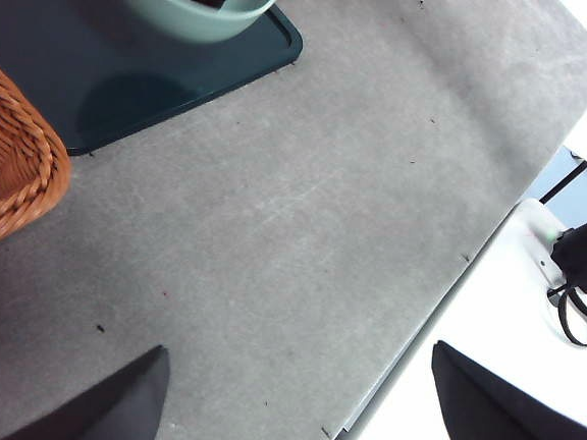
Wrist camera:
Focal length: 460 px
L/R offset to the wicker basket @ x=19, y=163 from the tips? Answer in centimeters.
left by 15.3 cm

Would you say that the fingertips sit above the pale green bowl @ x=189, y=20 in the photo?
no

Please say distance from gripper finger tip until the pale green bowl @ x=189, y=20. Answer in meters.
approx. 0.231 m

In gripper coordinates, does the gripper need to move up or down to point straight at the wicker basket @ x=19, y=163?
up

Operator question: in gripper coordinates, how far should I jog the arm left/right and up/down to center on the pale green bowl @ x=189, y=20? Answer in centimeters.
left by 6.8 cm / up by 9.9 cm

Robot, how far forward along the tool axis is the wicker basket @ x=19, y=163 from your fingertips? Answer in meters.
approx. 0.145 m

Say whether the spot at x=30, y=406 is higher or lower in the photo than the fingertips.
lower

